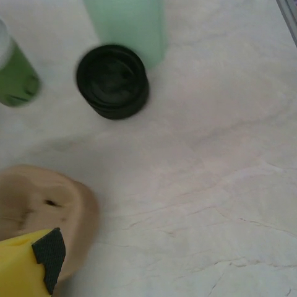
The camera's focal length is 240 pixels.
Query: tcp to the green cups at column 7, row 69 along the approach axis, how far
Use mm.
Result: 229 millimeters
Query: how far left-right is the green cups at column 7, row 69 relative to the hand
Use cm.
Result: left 20.6 centimeters
